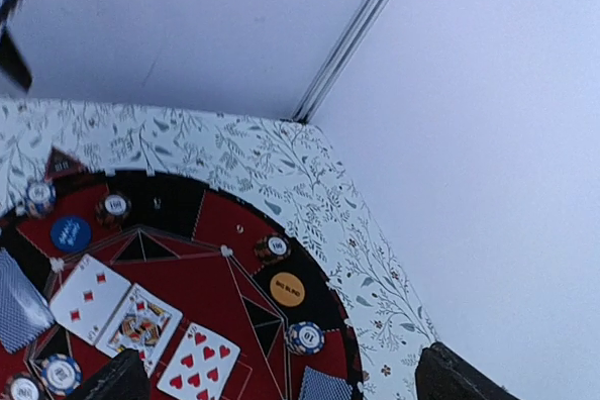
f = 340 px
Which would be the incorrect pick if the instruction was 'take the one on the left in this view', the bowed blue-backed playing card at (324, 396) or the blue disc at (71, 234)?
the bowed blue-backed playing card
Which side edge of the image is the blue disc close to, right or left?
left
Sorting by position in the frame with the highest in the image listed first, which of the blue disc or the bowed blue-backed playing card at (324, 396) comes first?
the blue disc
